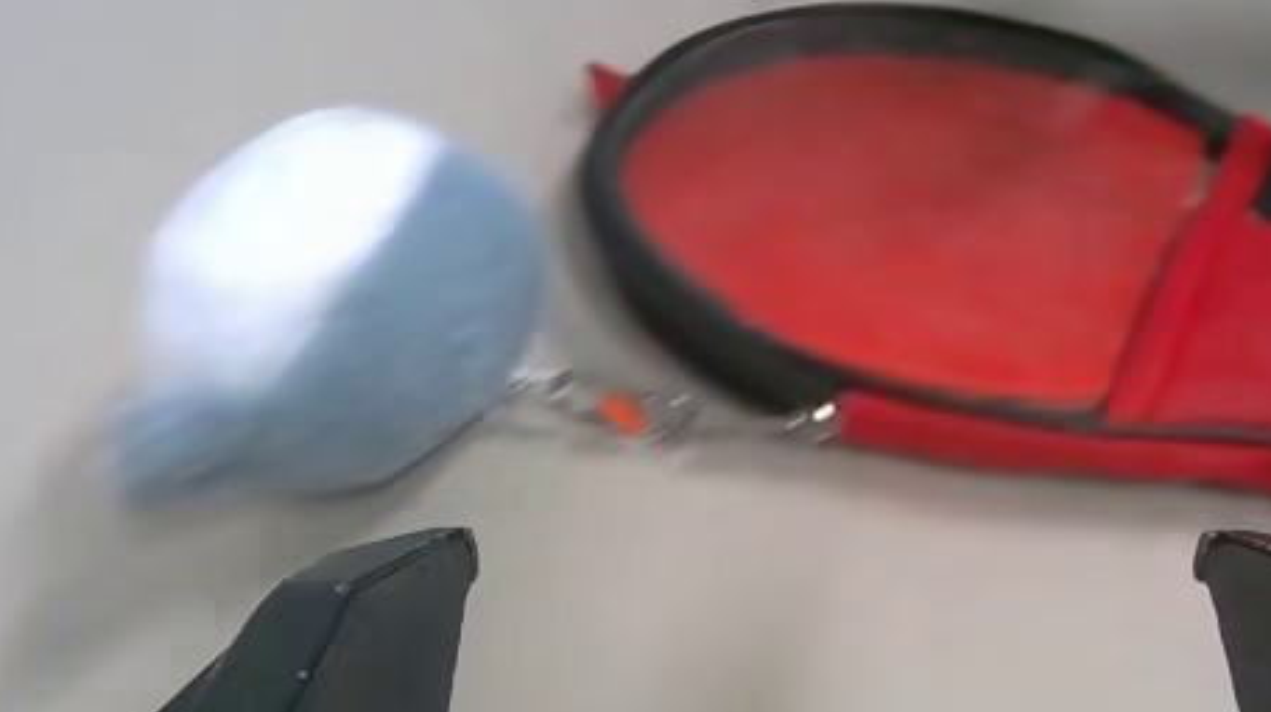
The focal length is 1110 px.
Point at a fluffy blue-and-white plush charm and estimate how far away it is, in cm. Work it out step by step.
Position in the image: (344, 283)
Edges: (142, 310), (544, 290)
Apparent span = √((544 - 142)² + (310 - 290)²) = 402 px
Physical span ≈ 7.2 cm
Distance from the camera = focal length × physical span / apparent span = 1110 × 7.2 / 402 = 19.9 cm
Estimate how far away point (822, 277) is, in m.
0.252
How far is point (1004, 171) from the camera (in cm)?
28.4
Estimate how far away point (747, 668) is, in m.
0.206
